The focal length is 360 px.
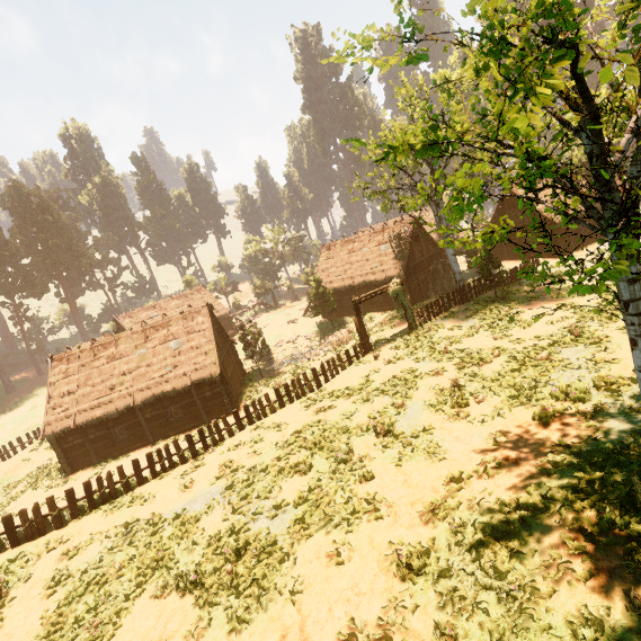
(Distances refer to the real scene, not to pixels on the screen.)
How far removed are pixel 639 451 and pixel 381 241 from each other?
30.7 m

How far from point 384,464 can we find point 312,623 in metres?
4.69

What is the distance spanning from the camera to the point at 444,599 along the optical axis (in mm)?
7085

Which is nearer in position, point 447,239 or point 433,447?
point 447,239

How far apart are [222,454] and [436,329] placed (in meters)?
14.3

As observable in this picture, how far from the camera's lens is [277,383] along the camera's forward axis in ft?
87.1

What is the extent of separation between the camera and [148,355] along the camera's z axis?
26943 millimetres

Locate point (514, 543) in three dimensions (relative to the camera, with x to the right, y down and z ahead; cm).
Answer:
(390, 447, 736)

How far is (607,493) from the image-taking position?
285 inches

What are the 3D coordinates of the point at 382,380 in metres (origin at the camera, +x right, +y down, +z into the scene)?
(3.15, 2.99, 18.28)

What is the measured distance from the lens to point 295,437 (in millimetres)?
15781

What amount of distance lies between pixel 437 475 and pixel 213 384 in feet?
63.4

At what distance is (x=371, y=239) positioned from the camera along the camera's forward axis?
124ft

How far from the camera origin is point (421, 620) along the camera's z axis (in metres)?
6.96

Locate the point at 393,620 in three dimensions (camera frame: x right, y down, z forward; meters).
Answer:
(1.42, 5.76, 7.13)

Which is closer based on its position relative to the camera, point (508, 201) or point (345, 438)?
point (345, 438)

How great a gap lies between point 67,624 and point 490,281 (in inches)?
1078

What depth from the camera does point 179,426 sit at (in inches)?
1037

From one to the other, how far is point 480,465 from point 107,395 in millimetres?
24906

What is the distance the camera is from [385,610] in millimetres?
7381

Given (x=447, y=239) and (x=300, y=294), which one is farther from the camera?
(x=300, y=294)

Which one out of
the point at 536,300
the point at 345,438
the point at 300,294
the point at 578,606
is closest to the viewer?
the point at 578,606

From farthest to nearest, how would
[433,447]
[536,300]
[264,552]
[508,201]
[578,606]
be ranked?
[508,201], [536,300], [433,447], [264,552], [578,606]
